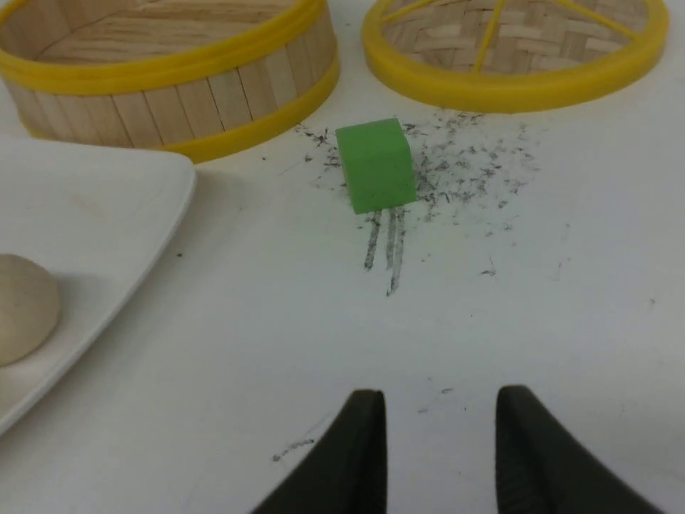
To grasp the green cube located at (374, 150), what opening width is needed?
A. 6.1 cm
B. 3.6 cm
B. 3.6 cm
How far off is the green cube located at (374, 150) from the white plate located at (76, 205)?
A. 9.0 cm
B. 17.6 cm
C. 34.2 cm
B. 17.6 cm
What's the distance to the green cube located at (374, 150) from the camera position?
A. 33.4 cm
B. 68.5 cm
A. 33.4 cm
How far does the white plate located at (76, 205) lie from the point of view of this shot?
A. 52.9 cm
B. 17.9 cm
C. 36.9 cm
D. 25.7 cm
C. 36.9 cm
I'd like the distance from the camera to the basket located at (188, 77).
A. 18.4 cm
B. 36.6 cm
B. 36.6 cm
